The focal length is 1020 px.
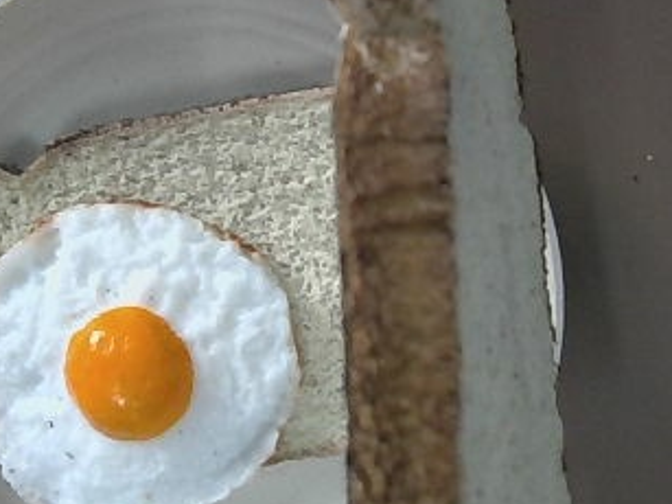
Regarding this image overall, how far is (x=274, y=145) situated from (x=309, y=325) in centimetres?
5.1

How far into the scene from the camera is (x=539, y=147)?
0.30 m

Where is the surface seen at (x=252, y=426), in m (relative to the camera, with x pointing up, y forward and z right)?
(-0.048, 0.282, -0.023)

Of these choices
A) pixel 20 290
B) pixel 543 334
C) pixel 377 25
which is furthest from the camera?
pixel 20 290

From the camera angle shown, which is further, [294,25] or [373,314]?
[294,25]

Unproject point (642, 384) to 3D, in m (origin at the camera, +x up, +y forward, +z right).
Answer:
(-0.041, 0.313, 0.094)

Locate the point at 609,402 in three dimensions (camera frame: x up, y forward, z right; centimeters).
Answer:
(-4.6, 31.3, 8.4)

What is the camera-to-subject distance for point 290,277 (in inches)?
11.27

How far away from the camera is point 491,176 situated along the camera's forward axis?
0.14m

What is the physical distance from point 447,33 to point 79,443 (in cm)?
18.9

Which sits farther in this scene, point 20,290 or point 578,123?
point 578,123

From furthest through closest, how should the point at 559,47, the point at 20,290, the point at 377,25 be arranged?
the point at 559,47
the point at 20,290
the point at 377,25

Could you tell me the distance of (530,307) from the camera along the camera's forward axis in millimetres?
153

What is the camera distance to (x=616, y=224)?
307mm

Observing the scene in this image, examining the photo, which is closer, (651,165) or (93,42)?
(93,42)

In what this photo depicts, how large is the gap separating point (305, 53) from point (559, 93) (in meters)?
0.08

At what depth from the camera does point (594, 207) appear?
306 millimetres

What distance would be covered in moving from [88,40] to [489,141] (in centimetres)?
17.1

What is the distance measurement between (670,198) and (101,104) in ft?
0.56

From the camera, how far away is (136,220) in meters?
0.28

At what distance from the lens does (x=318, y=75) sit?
290mm

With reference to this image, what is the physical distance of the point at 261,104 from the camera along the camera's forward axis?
279 mm

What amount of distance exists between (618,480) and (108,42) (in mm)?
201
